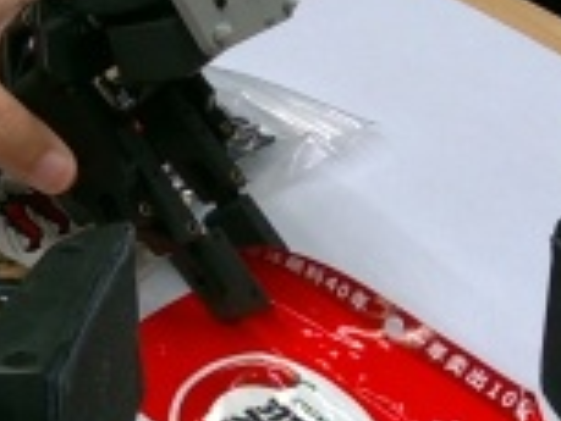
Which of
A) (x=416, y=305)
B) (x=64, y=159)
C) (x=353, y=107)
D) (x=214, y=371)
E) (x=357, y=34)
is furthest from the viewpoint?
(x=357, y=34)

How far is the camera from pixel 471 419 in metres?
0.282

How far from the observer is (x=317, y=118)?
0.418 meters

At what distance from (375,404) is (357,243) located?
0.092 m

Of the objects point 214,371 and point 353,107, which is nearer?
point 214,371

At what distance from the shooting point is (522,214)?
385 millimetres

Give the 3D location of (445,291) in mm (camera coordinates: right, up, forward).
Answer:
(71, -35, 343)

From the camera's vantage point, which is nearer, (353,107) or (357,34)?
(353,107)

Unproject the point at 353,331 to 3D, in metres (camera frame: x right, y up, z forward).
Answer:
(0.029, -0.048, 0.314)

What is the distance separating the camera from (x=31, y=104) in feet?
0.890

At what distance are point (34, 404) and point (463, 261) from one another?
0.310 metres

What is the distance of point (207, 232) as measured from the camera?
299 millimetres

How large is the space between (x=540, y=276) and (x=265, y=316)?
0.125 meters

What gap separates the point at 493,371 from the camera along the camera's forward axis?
0.293 meters

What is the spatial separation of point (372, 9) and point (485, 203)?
0.679 ft

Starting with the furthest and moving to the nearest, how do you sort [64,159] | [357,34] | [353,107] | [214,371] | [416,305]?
[357,34] → [353,107] → [416,305] → [214,371] → [64,159]

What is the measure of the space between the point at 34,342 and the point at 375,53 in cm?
45.1

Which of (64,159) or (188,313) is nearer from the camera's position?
(64,159)

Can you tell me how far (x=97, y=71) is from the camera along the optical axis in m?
0.275

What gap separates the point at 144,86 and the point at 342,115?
5.71 inches

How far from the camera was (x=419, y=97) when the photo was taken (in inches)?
18.19

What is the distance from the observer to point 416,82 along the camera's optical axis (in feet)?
1.554

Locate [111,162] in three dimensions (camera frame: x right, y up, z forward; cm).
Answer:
(-5.9, 1.7, 27.8)
